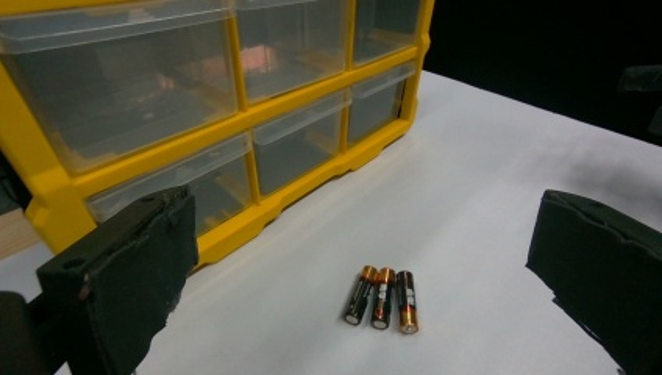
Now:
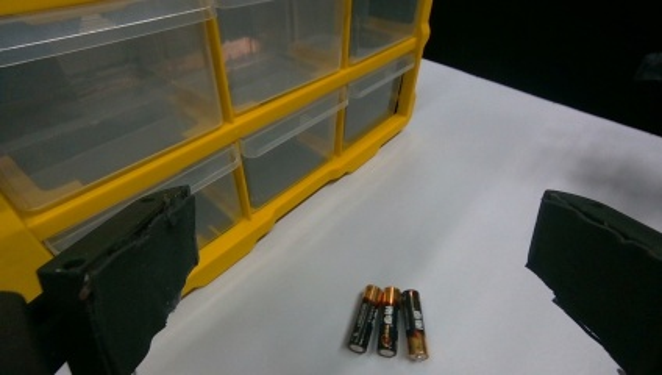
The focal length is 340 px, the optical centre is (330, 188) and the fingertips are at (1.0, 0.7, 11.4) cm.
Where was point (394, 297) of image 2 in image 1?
[389, 277]
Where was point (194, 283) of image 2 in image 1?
[205, 259]
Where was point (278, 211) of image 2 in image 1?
[285, 200]
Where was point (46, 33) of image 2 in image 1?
[101, 22]
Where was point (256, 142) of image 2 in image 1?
[267, 131]
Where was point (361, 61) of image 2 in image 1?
[364, 65]
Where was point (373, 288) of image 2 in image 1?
[370, 268]
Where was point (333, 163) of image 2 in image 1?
[337, 159]
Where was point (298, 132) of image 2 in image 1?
[306, 124]
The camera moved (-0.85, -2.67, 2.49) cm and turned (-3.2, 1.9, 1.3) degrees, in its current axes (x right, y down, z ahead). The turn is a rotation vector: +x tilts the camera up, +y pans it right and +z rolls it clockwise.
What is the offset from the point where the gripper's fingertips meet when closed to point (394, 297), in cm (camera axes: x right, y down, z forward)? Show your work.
In image 1: (389, 277)
Lens distortion: small
Corrected for the turn = (389, 277) rotated by (3.2, -1.9, -1.3) degrees = (379, 255)
Disparity in y = 255 − 297 = -42 px
Pixels from centre = 255 − 188 = 67 px
Depth = (focal length × move down − pixels from centre × move ahead) ÷ disparity = (340 × (-2.67) − 67 × 2.49) ÷ (-42) = (-907.8 − 166.83) ÷ (-42) = -1074.63 ÷ (-42) = 25.6 cm
Right of the camera = (x − centre x) × depth ÷ focal length = (394 − 330) × 25.6 ÷ 340 = 4.8 cm
Down from the camera = (y − centre y) × depth ÷ focal length = (297 − 188) × 25.6 ÷ 340 = 8.2 cm
Offset = (right, down, depth) − fingertips = (4.8, 8.2, 25.6) − (1.0, 0.7, 11.4) = (3.8, 7.5, 14.2) cm
Between the fingers? no
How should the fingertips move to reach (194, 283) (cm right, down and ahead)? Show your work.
In image 1: (205, 259)
Lens distortion: small
Corrected for the turn = (205, 259) rotated by (3.2, -1.9, -1.3) degrees = (195, 243)
Disparity in y = 243 − 283 = -40 px
Pixels from centre = 243 − 188 = 55 px
Depth = (focal length × move down − pixels from centre × move ahead) ÷ disparity = (340 × (-2.67) − 55 × 2.49) ÷ (-40) = (-907.8 − 136.95) ÷ (-40) = -1044.75 ÷ (-40) = 26.1 cm
Right of the camera = (x − centre x) × depth ÷ focal length = (194 − 330) × 26.1 ÷ 340 = -10.4 cm
Down from the camera = (y − centre y) × depth ÷ focal length = (283 − 188) × 26.1 ÷ 340 = 7.3 cm
Offset = (right, down, depth) − fingertips = (-10.4, 7.3, 26.1) − (1.0, 0.7, 11.4) = (-11.4, 6.6, 14.7) cm
Between the fingers? no
